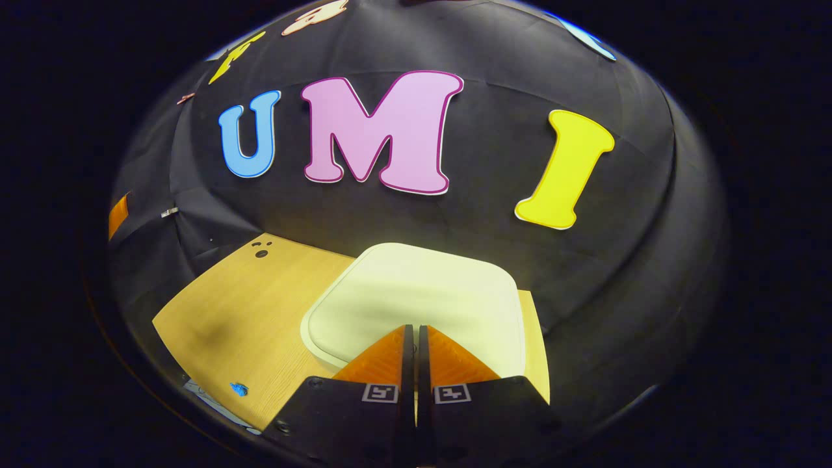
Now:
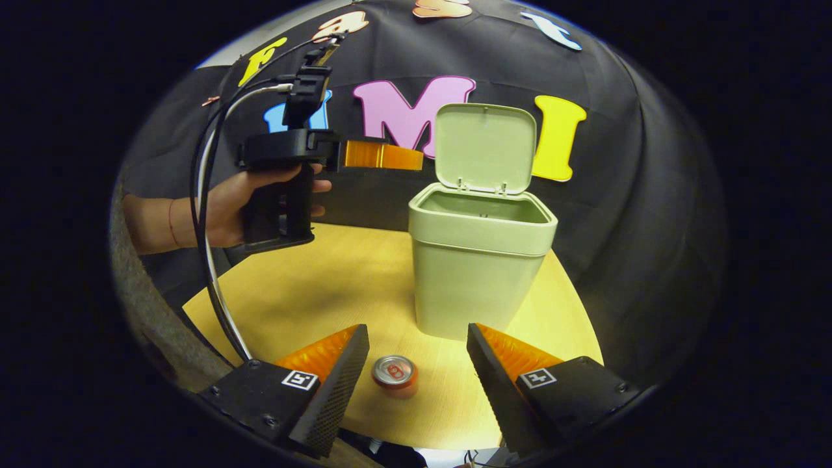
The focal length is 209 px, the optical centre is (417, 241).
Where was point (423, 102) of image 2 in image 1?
[385, 107]
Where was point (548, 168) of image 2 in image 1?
[546, 212]
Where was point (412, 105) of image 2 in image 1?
[370, 112]
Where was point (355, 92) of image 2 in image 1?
[303, 93]
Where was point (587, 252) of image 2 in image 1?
[570, 301]
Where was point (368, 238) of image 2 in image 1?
[320, 268]
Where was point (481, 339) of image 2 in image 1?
on the gripper
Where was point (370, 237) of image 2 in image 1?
[322, 266]
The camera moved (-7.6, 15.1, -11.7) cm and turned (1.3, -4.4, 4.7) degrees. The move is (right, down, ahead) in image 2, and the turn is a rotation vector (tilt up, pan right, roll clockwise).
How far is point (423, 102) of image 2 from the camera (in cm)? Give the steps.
In image 1: (385, 107)
Lens distortion: too large to triangulate
Depth by eye ≈ 44.7 cm
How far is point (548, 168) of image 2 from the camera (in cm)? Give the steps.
In image 1: (546, 212)
Lens distortion: too large to triangulate
Depth by eye ≈ 48.2 cm
